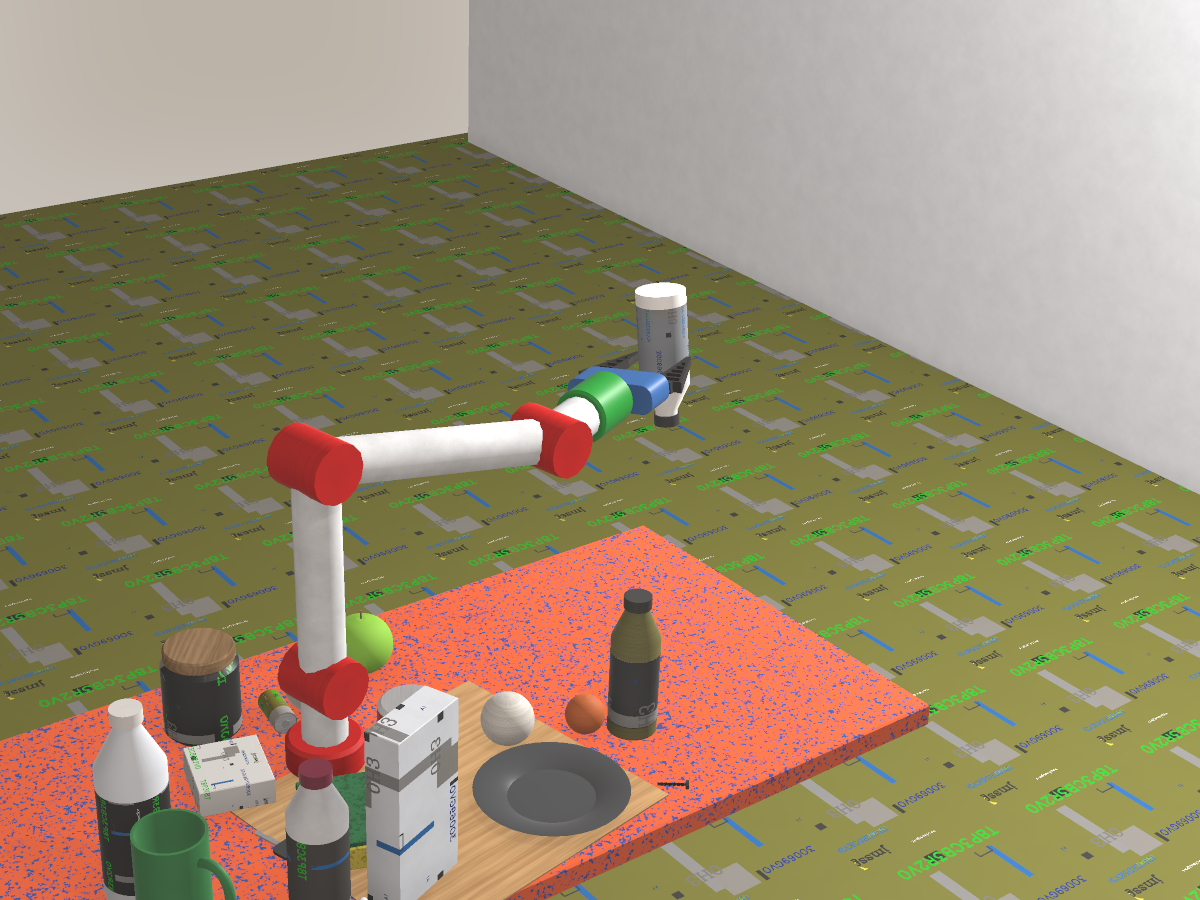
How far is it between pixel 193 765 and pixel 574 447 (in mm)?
498

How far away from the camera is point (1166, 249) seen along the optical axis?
4.582m

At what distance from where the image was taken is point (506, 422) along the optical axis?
194.6cm

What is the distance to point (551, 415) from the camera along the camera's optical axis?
196.8 centimetres

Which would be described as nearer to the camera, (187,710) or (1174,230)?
(187,710)

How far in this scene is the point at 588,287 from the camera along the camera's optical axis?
5.790 metres

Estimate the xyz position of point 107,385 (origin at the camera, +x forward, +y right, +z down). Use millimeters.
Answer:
(5017, -1293, -169)

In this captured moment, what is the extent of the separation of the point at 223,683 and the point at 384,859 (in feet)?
1.051

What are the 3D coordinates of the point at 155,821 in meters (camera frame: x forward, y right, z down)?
(1.721, -0.400, 0.335)

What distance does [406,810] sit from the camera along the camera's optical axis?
1719 millimetres

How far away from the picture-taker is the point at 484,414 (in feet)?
16.203

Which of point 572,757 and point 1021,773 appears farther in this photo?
point 1021,773

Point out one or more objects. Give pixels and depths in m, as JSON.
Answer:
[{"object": "bottle", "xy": [126, 792], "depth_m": 1.699}]

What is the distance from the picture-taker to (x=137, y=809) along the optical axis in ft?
5.610

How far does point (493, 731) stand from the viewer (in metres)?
1.981

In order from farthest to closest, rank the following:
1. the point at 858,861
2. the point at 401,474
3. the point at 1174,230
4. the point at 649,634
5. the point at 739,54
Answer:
the point at 739,54, the point at 1174,230, the point at 858,861, the point at 649,634, the point at 401,474

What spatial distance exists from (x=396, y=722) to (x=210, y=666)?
32.4 cm

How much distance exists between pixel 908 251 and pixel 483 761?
140.90 inches
